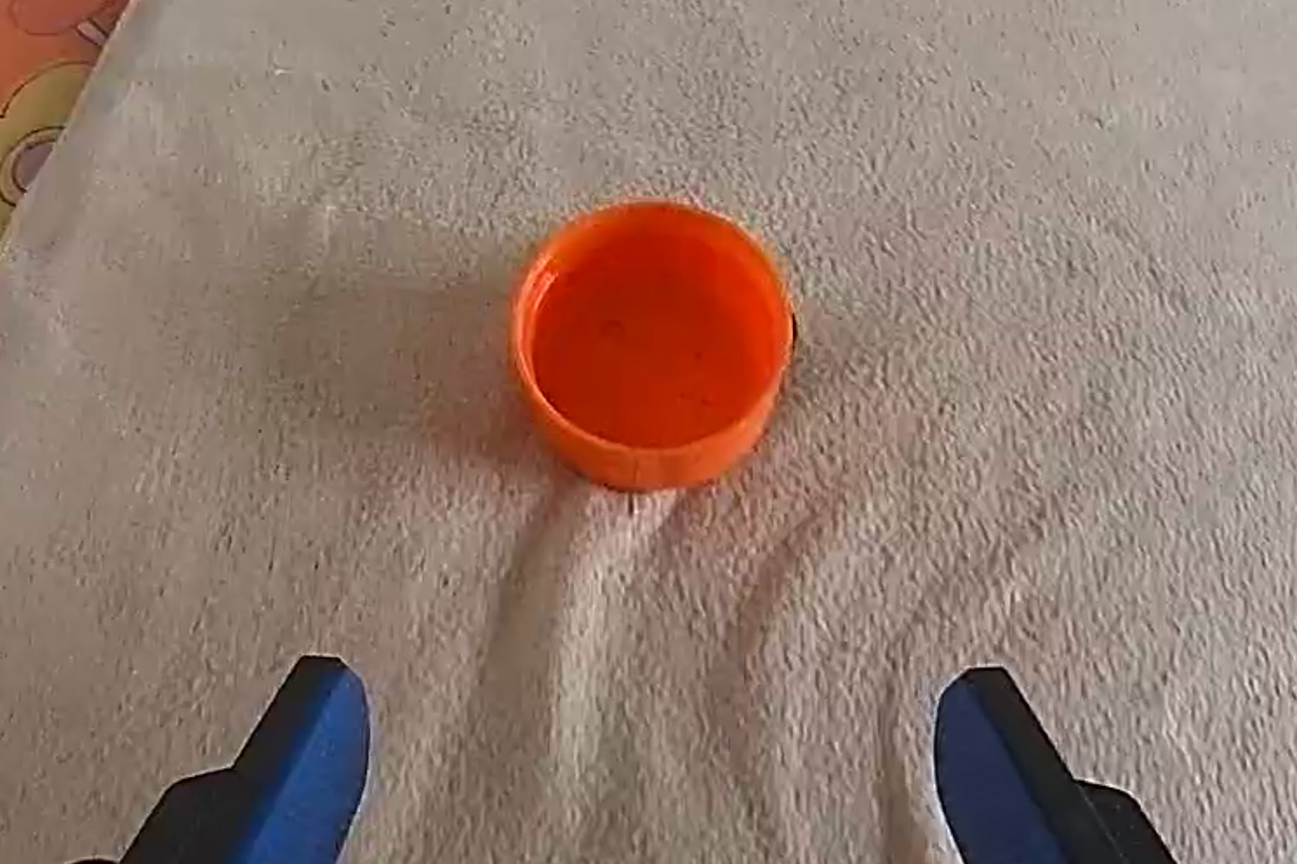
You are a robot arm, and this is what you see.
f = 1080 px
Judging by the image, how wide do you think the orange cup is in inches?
2 inches
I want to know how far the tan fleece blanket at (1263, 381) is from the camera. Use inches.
9 inches
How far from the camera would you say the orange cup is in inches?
7 inches
